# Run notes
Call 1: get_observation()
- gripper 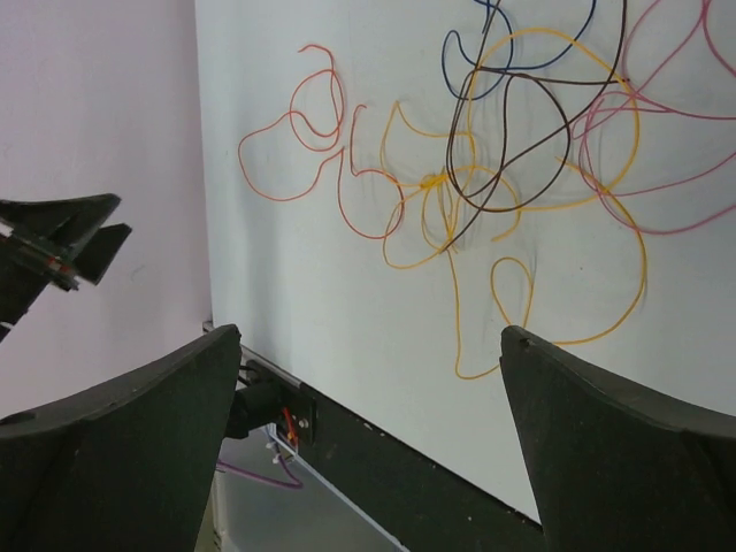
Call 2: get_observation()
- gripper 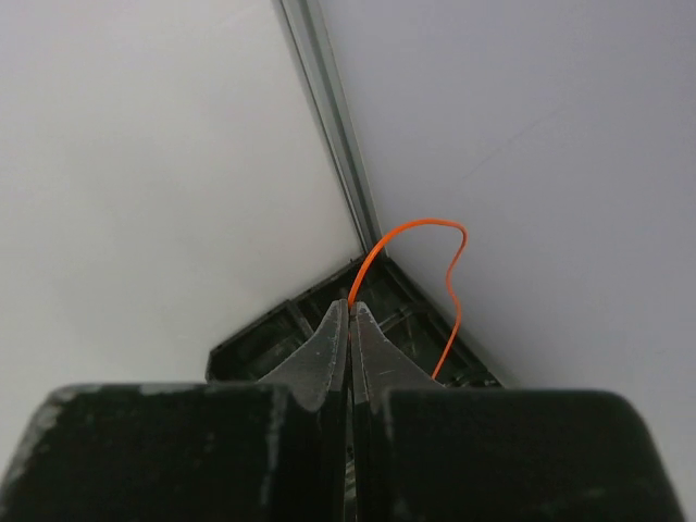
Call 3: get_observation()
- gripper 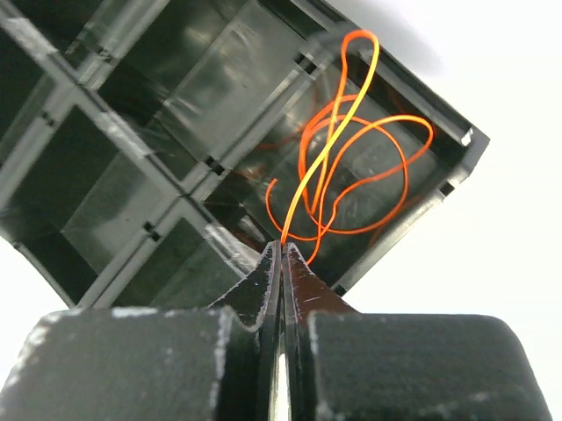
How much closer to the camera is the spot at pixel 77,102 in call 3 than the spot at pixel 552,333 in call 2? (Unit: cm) 16.2
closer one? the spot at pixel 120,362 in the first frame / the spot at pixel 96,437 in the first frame spot at pixel 96,437 in the first frame
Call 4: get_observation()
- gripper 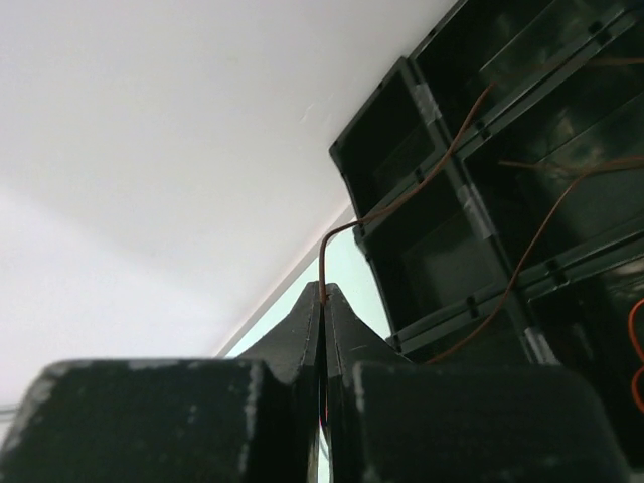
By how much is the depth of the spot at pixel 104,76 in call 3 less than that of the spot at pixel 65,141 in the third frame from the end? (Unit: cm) 11.0
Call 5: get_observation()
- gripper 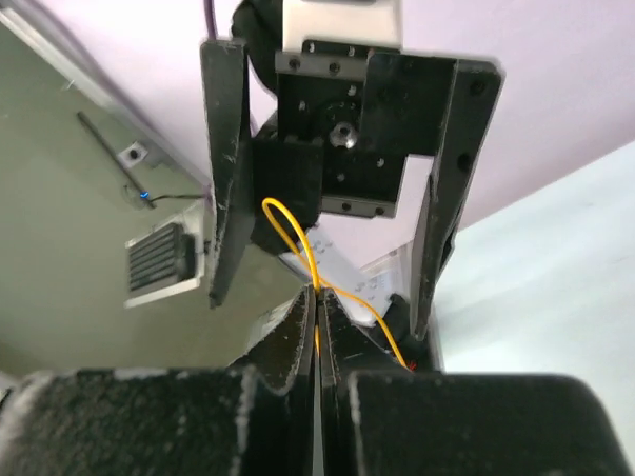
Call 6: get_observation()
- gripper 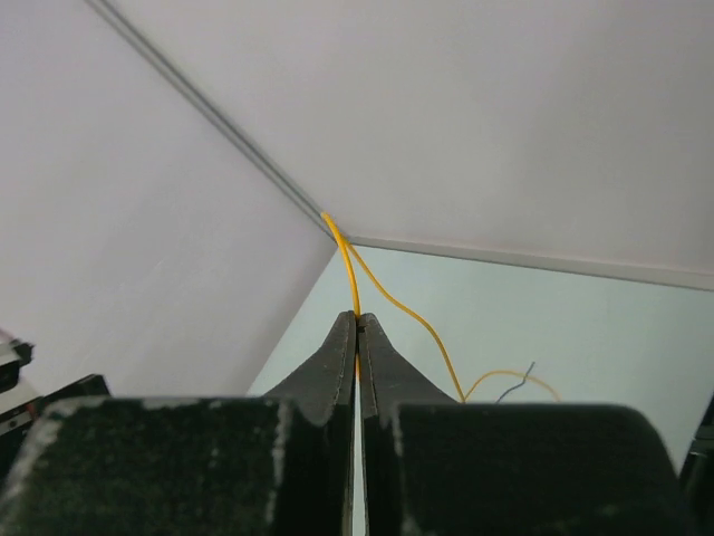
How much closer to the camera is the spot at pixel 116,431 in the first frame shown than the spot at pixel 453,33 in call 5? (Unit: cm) 64.2
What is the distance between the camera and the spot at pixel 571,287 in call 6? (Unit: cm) 69.3
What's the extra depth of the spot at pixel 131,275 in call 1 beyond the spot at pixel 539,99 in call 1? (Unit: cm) 49.3
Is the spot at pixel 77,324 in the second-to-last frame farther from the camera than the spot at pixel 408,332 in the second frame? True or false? True
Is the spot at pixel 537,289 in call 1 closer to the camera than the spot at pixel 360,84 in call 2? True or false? True
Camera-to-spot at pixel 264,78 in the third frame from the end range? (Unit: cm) 37.2
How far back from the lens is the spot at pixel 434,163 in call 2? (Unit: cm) 40.2
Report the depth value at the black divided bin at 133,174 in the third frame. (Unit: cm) 32.7
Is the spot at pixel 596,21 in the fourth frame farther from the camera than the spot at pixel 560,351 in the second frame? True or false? False
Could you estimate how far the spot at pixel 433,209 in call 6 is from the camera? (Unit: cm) 82.4
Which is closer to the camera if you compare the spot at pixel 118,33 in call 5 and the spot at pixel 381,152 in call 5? spot at pixel 381,152 in call 5
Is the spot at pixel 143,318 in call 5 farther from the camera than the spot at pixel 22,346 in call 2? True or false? True
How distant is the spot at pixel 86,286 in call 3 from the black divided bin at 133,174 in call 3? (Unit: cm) 11.3
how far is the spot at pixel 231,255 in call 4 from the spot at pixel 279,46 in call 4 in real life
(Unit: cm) 33.8
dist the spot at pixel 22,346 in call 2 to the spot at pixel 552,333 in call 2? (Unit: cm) 54.5
